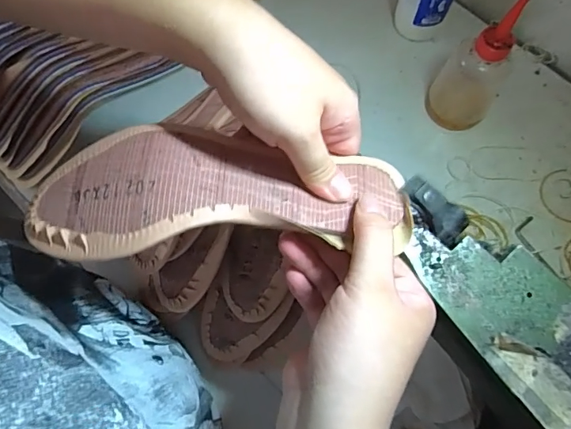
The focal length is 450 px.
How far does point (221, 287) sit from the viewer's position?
1.363ft

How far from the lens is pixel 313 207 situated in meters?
0.268

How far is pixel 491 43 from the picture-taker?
0.391 metres

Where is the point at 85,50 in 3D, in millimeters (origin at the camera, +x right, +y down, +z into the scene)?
(-215, -176, 485)

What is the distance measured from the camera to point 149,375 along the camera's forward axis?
1.079 ft

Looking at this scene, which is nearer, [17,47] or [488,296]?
[488,296]

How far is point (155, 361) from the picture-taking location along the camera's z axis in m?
0.348

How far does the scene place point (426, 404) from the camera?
403 mm

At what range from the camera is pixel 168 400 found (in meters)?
0.322

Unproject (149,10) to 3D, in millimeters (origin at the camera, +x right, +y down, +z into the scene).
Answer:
(-64, -95, 211)

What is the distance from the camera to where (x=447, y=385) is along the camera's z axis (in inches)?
15.84

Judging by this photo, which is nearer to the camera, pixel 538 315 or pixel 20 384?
pixel 20 384

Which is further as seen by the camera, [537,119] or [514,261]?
[537,119]

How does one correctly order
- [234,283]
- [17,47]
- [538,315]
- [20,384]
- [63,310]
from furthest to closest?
[17,47] → [234,283] → [63,310] → [538,315] → [20,384]

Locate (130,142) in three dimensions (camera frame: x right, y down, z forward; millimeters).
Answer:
(-91, -42, 267)

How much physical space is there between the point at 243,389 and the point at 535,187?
354mm

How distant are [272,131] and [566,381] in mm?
207

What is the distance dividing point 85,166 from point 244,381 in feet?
0.826

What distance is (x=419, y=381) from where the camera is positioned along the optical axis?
406mm

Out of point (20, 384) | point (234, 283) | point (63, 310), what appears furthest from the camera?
point (234, 283)

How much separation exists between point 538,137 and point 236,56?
39.3 centimetres

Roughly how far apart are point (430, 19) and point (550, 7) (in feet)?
0.387

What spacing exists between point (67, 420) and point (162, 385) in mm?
129
